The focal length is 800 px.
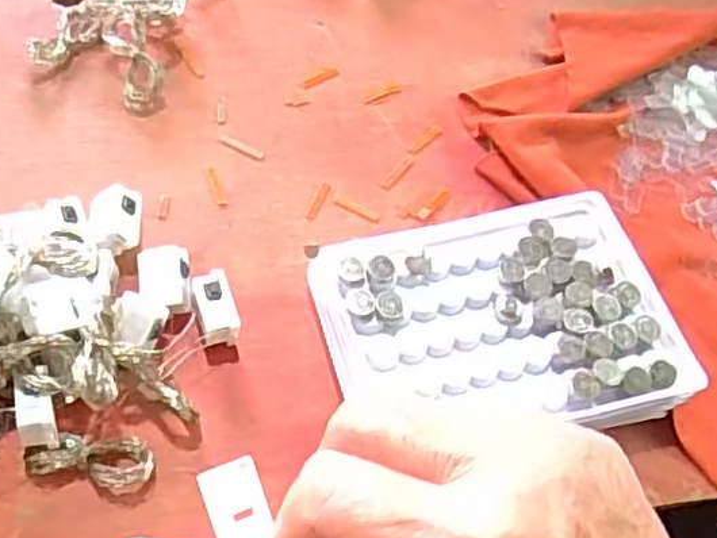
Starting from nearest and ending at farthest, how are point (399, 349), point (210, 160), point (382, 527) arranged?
1. point (382, 527)
2. point (399, 349)
3. point (210, 160)

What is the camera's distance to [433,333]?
1.047ft

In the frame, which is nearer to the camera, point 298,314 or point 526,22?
point 298,314

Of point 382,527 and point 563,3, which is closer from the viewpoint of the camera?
point 382,527

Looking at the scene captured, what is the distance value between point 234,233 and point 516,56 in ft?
0.608

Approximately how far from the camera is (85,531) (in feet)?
0.921

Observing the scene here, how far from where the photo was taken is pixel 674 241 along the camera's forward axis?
0.393m

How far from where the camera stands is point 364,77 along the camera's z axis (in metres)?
0.415

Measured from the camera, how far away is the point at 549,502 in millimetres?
197

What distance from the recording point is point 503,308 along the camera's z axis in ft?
1.077

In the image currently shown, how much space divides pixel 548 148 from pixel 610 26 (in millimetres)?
101

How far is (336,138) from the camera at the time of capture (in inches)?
15.46

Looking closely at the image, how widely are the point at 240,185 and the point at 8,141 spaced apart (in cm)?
11.0

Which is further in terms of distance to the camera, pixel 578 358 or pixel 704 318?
pixel 704 318

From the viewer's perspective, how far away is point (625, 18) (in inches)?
17.95

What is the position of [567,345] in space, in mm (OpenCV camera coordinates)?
(80, 30, 322)

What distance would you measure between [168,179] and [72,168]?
44 mm

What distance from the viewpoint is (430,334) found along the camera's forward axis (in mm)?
319

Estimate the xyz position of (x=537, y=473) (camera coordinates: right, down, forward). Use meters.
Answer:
(0.043, 0.050, 0.202)

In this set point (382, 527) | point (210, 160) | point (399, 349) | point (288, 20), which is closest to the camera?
point (382, 527)

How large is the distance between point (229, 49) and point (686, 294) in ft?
0.811

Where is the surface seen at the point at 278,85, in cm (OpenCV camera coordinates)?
(-4.1, -9.1, 40.3)

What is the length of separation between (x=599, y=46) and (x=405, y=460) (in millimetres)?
307
